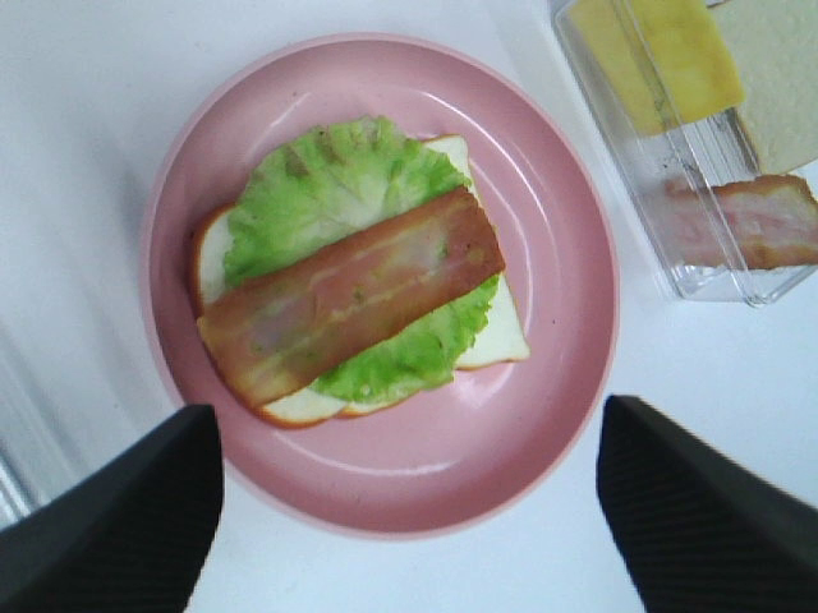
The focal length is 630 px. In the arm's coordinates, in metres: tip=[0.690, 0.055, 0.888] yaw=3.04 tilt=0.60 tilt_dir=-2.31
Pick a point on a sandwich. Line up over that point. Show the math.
Sandwich: pixel (348, 284)
Where the gripper would land: (273, 394)
Error right in the picture: about 0.027 m
Error up in the picture: about 0.042 m
Picture right, in the arm's axes = (cos(yaw), sin(yaw)) = (cos(3.04), sin(3.04)) = (-0.995, 0.101)
Picture up, in the arm's axes = (-sin(yaw), cos(yaw)) = (-0.101, -0.995)
Move = error right * picture right + error up * picture up = 0.027 * (-0.995, 0.101) + 0.042 * (-0.101, -0.995) = (-0.031, -0.039) m
Target = tip + move = (0.690, 0.055) + (-0.031, -0.039) = (0.659, 0.016) m
Distance to move = sqrt((-0.031)^2 + (-0.039)^2) = 0.050 m
Already lined up (within 0.02 m)? 0.050 >= 0.02, so no
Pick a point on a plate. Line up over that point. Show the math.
Plate: pixel (439, 460)
Where the gripper would land: (273, 394)
Error right in the picture: about 0.080 m
Error up in the picture: about -0.031 m
Picture right, in the arm's axes = (cos(yaw), sin(yaw)) = (cos(3.04), sin(3.04)) = (-0.995, 0.101)
Picture up, in the arm's axes = (-sin(yaw), cos(yaw)) = (-0.101, -0.995)
Move = error right * picture right + error up * picture up = 0.080 * (-0.995, 0.101) + (-0.031) * (-0.101, -0.995) = (-0.076, 0.039) m
Target = tip + move = (0.690, 0.055) + (-0.076, 0.039) = (0.614, 0.094) m
Distance to move = sqrt((-0.076)^2 + 0.039^2) = 0.085 m
Already lined up (within 0.02 m)? 0.085 >= 0.02, so no
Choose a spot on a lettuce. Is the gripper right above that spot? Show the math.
Lettuce: pixel (350, 175)
Where the gripper would land: (273, 394)
Error right in the picture: about 0.028 m
Error up in the picture: about 0.087 m
Picture right, in the arm's axes = (cos(yaw), sin(yaw)) = (cos(3.04), sin(3.04)) = (-0.995, 0.101)
Picture up, in the arm's axes = (-sin(yaw), cos(yaw)) = (-0.101, -0.995)
Move = error right * picture right + error up * picture up = 0.028 * (-0.995, 0.101) + 0.087 * (-0.101, -0.995) = (-0.037, -0.084) m
Target = tip + move = (0.690, 0.055) + (-0.037, -0.084) = (0.653, -0.029) m
Distance to move = sqrt((-0.037)^2 + (-0.084)^2) = 0.092 m
Lined up (within 0.02 m)? 0.092 >= 0.02, so no
